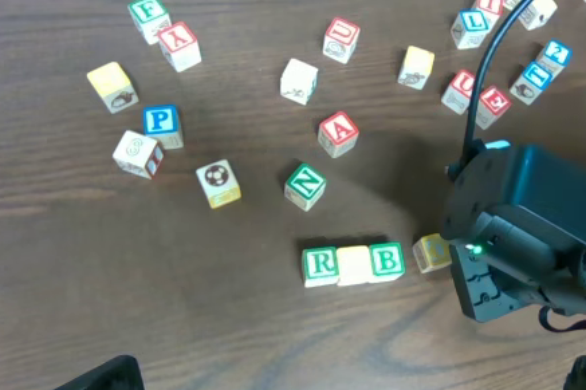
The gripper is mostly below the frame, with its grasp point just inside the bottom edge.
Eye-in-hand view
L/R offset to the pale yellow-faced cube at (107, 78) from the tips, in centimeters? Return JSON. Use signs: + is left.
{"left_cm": 23.3}

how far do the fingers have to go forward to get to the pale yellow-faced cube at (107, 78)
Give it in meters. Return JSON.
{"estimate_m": 0.362}

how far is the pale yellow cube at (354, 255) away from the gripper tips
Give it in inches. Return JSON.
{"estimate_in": 11.5}

